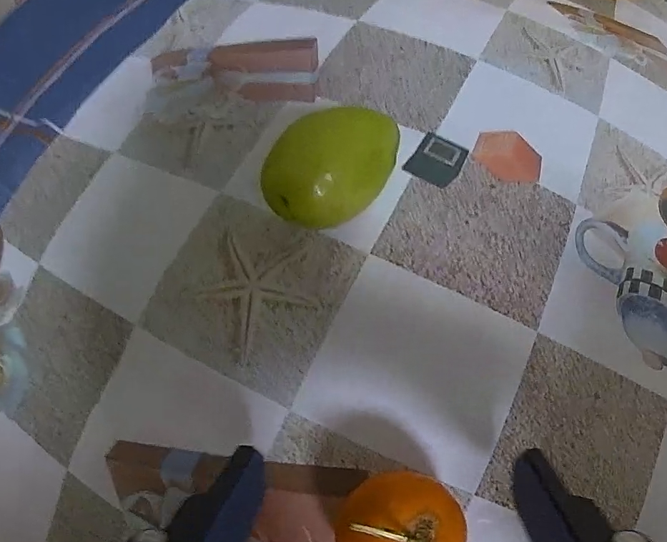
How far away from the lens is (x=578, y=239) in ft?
0.513

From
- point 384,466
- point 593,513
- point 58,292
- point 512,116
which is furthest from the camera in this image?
point 512,116

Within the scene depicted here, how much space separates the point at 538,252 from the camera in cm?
15.5

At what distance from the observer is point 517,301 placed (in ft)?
0.485

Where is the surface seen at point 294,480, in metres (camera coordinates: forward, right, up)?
(0.128, -0.014, -0.066)

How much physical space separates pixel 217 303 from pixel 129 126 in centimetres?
11.1

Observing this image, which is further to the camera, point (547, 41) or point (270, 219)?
point (547, 41)

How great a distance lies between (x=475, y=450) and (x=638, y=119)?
19.1 centimetres

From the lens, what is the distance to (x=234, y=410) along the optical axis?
0.452ft

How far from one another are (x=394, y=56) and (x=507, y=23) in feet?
0.260

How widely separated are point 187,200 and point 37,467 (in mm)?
123

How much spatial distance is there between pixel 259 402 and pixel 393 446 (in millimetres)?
46

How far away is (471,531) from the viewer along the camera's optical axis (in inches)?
4.61

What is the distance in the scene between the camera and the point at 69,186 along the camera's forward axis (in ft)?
0.597

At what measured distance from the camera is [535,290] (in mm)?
149

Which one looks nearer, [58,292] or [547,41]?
[58,292]

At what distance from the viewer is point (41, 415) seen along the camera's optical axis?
139mm

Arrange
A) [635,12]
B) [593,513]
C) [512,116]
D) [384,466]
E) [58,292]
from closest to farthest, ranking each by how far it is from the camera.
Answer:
[593,513], [384,466], [58,292], [512,116], [635,12]

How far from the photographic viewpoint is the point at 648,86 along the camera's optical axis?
0.639 ft

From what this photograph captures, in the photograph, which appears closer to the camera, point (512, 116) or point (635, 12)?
point (512, 116)

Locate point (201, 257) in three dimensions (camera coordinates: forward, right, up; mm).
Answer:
(161, -50, 6)

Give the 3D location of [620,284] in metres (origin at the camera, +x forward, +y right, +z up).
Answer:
(0.148, 0.113, -0.002)

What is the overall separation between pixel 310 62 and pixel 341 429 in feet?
0.553
